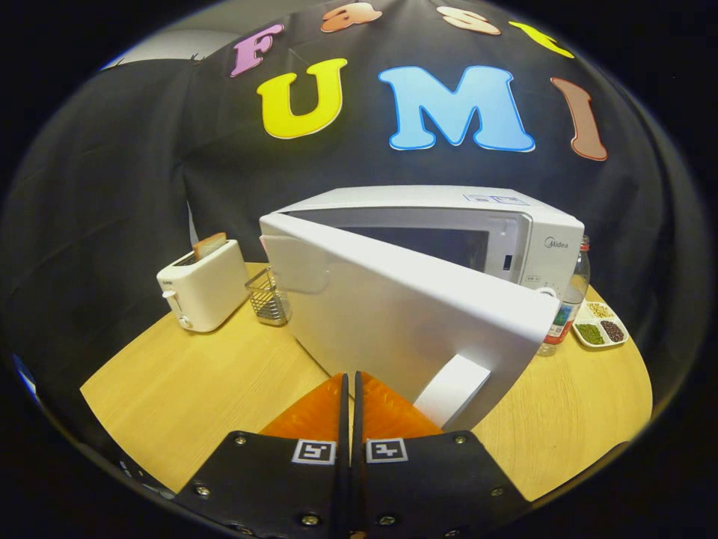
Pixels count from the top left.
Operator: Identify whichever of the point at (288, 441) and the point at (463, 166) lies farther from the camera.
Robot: the point at (463, 166)
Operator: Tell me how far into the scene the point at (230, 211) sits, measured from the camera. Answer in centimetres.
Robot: 75.4 cm
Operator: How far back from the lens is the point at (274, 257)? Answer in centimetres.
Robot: 29.1 cm
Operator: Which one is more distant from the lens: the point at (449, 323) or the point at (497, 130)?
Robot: the point at (497, 130)
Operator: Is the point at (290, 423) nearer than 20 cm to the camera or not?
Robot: yes
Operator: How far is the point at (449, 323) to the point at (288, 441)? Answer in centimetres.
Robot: 9.2 cm
